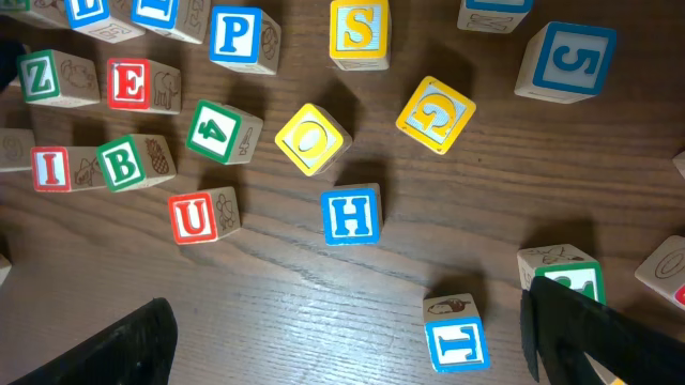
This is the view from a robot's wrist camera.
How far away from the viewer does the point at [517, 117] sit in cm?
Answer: 19.5
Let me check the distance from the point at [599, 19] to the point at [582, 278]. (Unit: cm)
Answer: 13.5
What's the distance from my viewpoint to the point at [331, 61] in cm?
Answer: 21.3
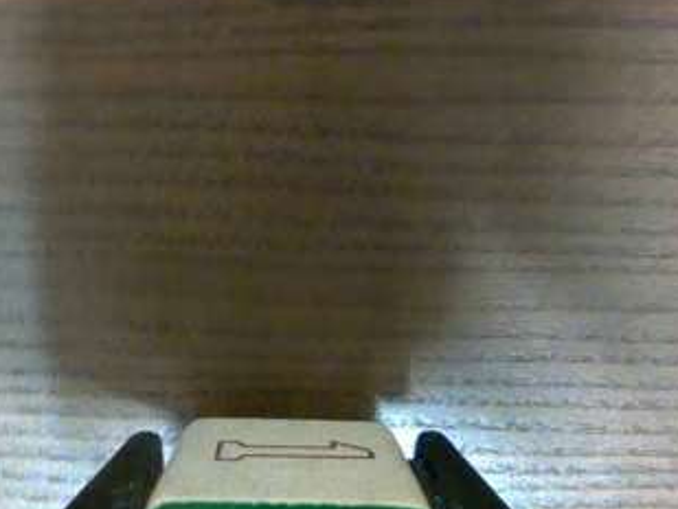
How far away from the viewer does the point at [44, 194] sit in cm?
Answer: 9.7
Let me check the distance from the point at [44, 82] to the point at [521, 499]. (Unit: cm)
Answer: 9.5
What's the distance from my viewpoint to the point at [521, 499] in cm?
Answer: 11.7
